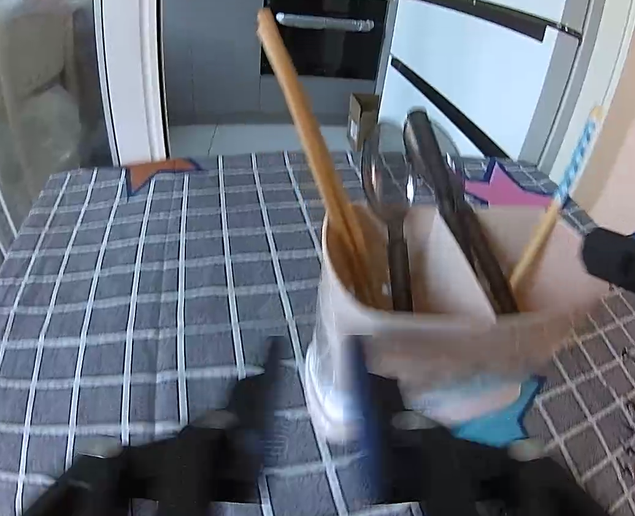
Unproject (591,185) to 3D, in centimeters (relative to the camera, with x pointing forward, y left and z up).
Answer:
(49.2, -44.7, 11.6)

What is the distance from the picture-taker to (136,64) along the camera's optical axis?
372 millimetres

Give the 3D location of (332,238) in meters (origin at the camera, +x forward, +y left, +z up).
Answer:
(0.172, -0.007, 0.009)

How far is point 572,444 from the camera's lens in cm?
21.8

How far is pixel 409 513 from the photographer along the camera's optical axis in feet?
0.619

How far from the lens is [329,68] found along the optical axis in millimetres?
1743

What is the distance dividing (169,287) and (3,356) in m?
0.168

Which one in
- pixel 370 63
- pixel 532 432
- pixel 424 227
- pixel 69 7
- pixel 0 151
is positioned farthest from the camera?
pixel 370 63

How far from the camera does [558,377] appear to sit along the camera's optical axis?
266 mm

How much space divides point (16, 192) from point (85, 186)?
229 mm

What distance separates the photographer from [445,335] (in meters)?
0.144

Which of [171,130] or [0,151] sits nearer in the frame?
[0,151]

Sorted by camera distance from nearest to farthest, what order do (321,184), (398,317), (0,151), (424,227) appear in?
(398,317), (321,184), (424,227), (0,151)

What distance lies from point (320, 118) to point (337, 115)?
0.091 meters

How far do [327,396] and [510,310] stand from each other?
0.118 m

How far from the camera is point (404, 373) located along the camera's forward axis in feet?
0.543

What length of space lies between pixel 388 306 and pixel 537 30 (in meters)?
0.640

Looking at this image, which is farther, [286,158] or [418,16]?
[418,16]

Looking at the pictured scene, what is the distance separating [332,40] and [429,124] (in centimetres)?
175.0

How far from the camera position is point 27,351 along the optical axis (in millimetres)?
239

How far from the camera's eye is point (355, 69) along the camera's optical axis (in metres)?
1.762

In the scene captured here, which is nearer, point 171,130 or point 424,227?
point 424,227

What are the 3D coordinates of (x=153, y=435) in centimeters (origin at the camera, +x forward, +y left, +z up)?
(21.1, 10.7, -11.7)
